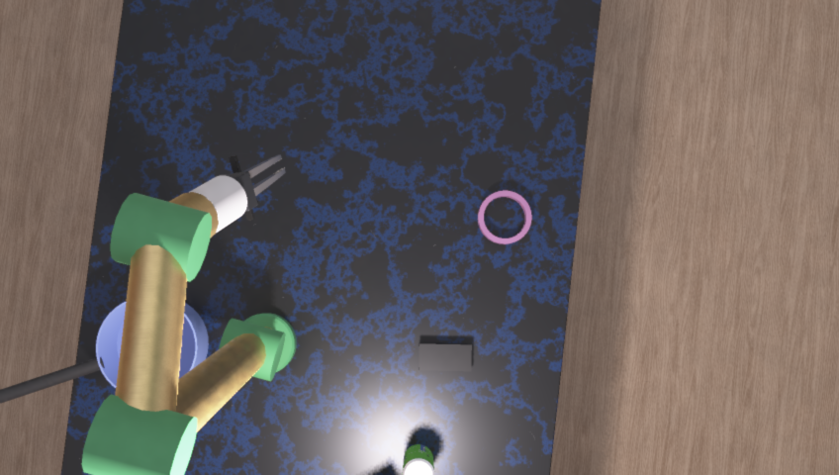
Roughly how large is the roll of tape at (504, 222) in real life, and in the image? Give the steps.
Real size ≈ 9.5 cm
Opposite edges: (504, 191), (504, 243)
Apparent size = 243 - 191 = 52 px
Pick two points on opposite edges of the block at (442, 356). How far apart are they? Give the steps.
Real size ≈ 9.2 cm
Opposite edges: (419, 356), (471, 356)
Apparent size = 471 - 419 = 52 px
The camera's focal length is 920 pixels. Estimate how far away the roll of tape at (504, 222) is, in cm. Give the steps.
Distance = focal length × real size / apparent size = 920 × 9.5 / 52 = 168.1 cm
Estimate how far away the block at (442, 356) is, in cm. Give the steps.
Distance = focal length × real size / apparent size = 920 × 9.2 / 52 = 162.8 cm
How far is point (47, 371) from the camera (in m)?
2.256
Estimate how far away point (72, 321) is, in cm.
226.1
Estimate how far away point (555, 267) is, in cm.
164.2
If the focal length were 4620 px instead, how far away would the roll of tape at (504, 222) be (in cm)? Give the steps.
Distance = focal length × real size / apparent size = 4620 × 9.5 / 52 = 844.0 cm
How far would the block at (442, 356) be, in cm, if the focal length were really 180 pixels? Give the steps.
Distance = focal length × real size / apparent size = 180 × 9.2 / 52 = 31.8 cm
